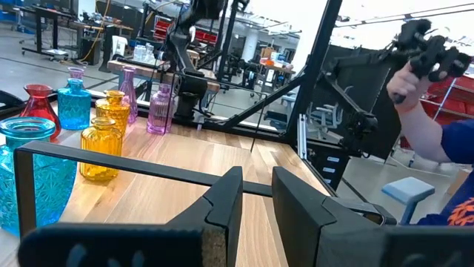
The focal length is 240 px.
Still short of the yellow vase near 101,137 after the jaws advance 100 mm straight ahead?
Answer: yes
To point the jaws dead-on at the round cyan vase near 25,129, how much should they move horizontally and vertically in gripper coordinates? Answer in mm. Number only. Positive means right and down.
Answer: (-236, 24)
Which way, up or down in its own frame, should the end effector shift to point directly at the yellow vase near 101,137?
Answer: down
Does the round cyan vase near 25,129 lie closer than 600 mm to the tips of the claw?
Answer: yes
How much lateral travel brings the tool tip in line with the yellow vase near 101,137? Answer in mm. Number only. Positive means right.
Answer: -227
